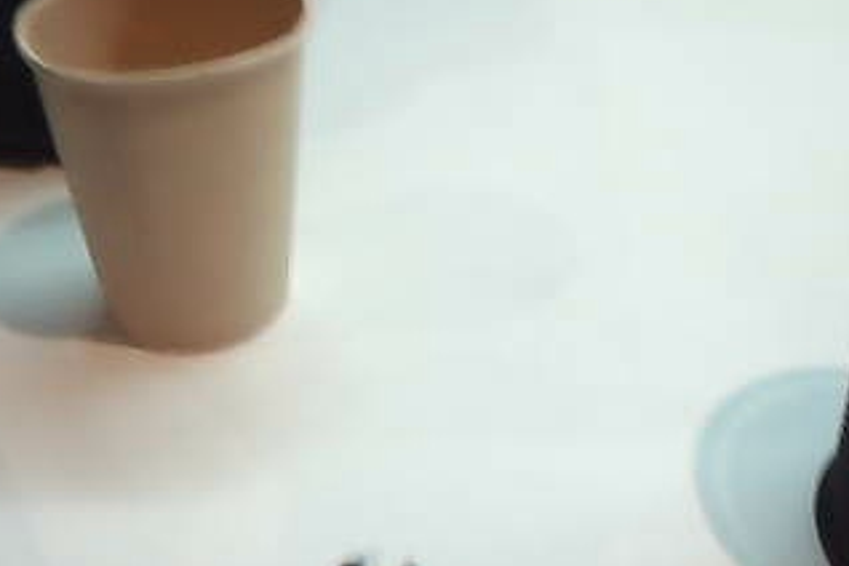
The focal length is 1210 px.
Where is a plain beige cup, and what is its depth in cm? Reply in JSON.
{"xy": [124, 36], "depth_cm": 35.0}
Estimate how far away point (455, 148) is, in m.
0.450
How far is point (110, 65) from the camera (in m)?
0.349
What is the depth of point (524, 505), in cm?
30.1
